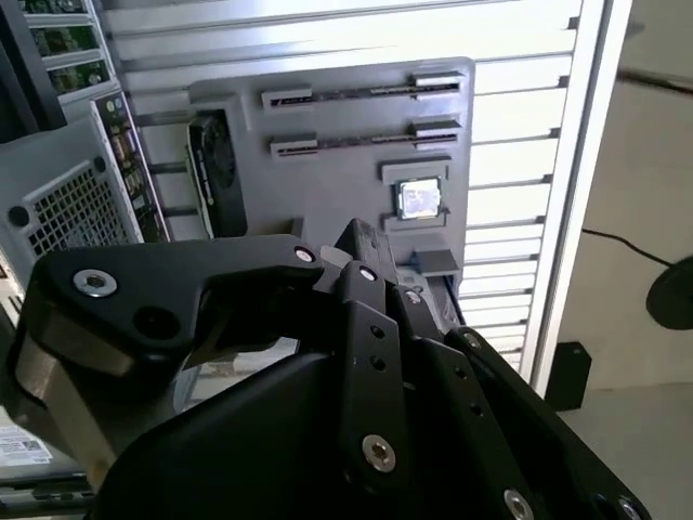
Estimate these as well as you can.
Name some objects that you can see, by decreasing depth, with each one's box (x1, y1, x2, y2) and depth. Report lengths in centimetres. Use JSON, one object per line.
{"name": "black round base", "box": [646, 257, 693, 330], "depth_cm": 142.1}
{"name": "silver CPU chip", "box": [397, 178, 442, 220], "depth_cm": 35.4}
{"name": "gray plastic tray", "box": [189, 57, 474, 269], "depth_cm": 34.1}
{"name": "green circuit board", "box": [48, 61, 109, 95], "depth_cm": 25.6}
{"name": "gray metal computer case", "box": [0, 117, 142, 287], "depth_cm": 24.2}
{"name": "green circuit board", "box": [31, 26, 99, 56], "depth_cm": 23.8}

